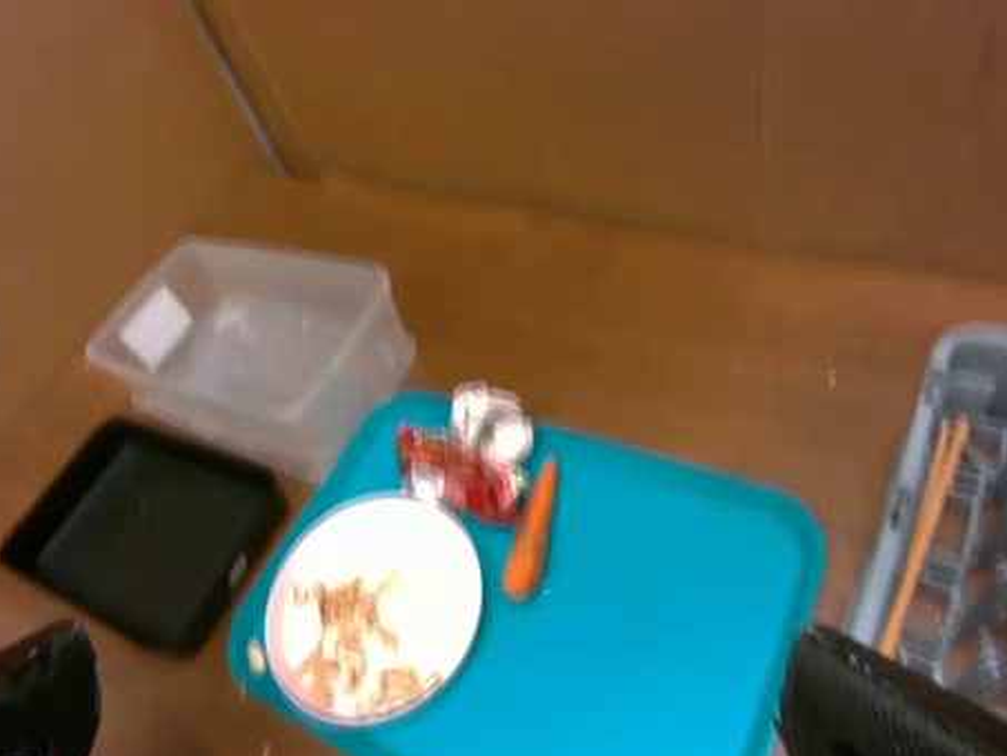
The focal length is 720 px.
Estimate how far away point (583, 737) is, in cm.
49.3
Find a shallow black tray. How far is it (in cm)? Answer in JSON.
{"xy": [141, 536], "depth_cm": 72.7}
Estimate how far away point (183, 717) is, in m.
0.595
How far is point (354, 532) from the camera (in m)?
0.636
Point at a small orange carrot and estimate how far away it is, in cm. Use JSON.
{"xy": [525, 565], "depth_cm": 55.2}
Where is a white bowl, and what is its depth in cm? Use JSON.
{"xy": [387, 534], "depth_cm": 62.6}
